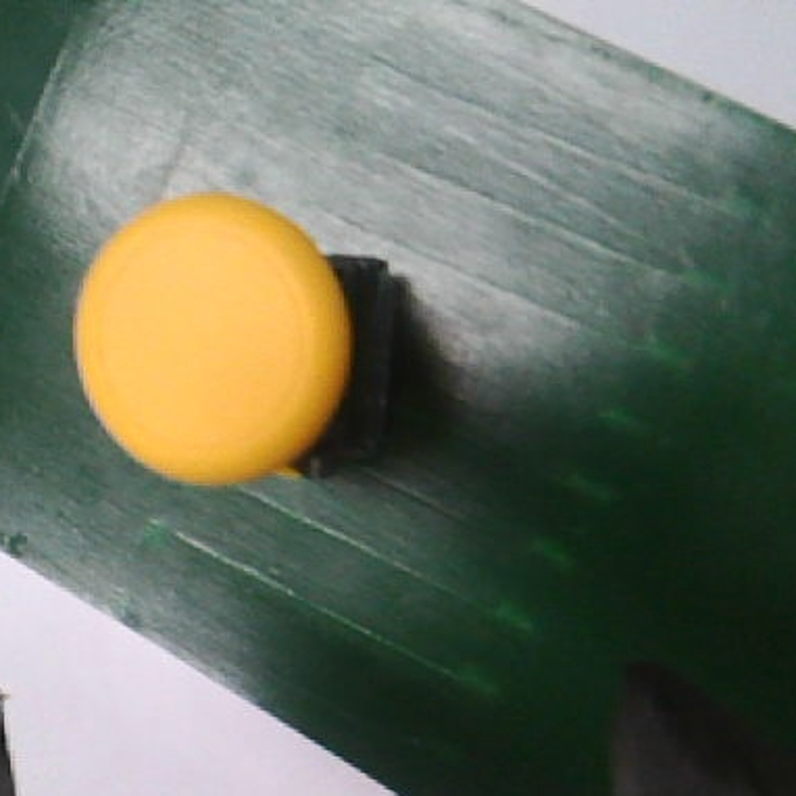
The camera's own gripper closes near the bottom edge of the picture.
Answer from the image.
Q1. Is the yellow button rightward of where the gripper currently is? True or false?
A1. False

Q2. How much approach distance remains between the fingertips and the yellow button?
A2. Around 3.6 cm

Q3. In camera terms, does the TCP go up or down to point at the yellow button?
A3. Up

